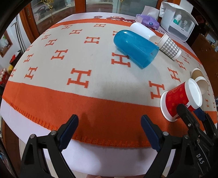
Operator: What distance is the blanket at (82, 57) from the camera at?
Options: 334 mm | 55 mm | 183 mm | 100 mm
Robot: 183 mm
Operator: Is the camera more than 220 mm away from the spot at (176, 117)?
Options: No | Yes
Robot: No
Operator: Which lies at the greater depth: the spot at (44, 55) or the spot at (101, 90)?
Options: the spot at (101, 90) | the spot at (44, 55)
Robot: the spot at (44, 55)
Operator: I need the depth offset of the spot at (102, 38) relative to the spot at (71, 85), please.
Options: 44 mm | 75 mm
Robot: 75 mm
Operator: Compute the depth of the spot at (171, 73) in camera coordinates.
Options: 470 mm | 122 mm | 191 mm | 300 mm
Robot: 191 mm
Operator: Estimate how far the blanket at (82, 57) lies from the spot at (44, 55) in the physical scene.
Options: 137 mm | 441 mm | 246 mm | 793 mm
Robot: 137 mm
